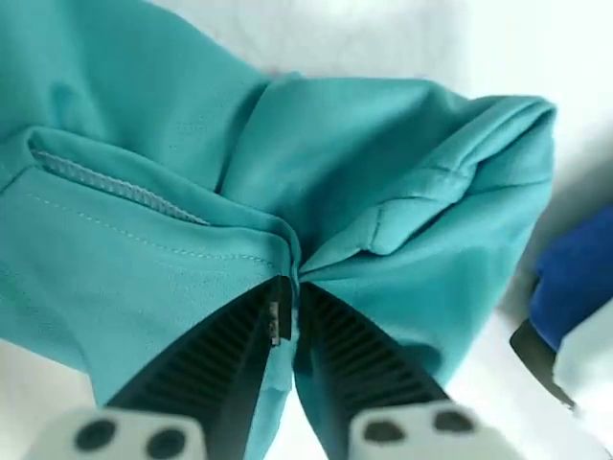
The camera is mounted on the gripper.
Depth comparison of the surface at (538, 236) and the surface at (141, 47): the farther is the surface at (538, 236).
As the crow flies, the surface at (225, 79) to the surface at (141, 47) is 1.0 inches.
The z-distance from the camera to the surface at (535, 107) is 4.4 inches.
